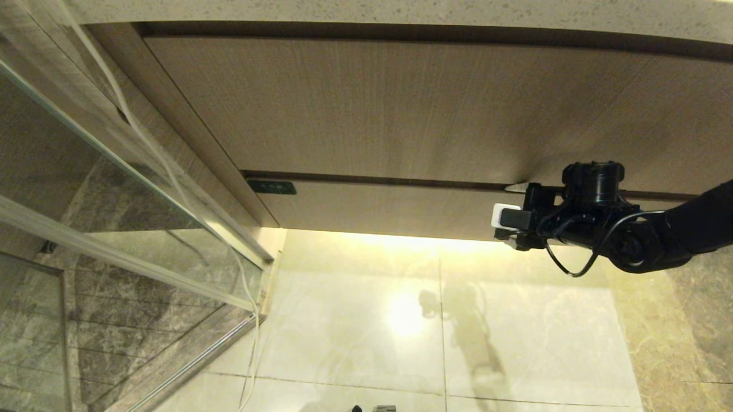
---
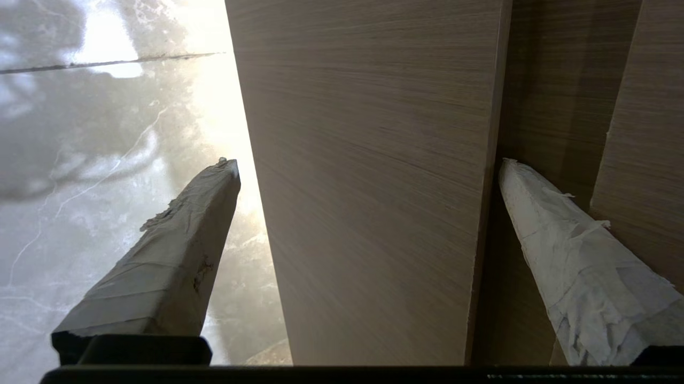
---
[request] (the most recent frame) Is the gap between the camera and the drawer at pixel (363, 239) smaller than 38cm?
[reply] Yes.
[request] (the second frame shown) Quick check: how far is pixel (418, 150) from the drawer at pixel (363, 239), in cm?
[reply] About 7.7cm.
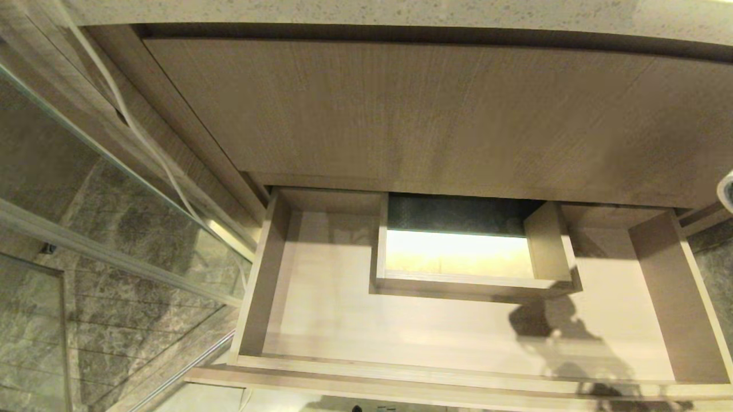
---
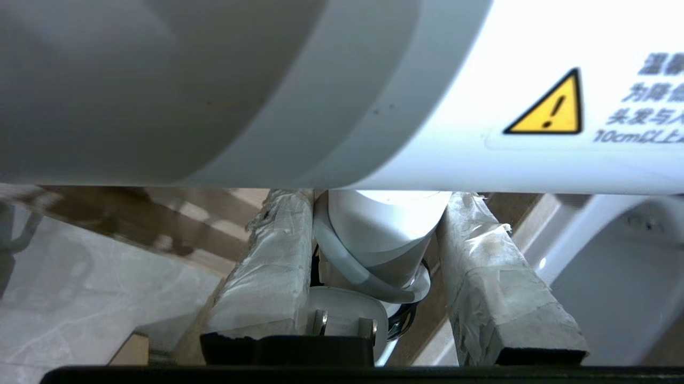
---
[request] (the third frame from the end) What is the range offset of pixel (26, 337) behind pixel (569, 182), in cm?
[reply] About 37.7cm.
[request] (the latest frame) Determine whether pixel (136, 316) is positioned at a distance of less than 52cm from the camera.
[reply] No.
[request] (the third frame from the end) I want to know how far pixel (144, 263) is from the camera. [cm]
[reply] About 7.6cm.
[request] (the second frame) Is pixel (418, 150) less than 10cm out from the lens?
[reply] No.
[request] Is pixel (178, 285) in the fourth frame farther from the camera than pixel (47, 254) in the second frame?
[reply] Yes.
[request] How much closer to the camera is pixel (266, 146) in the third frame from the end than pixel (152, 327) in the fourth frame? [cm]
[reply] 65.7cm.
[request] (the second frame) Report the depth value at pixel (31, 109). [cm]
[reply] About 40.9cm.
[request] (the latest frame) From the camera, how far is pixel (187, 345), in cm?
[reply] About 99.3cm.
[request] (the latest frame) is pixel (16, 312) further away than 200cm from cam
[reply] No.
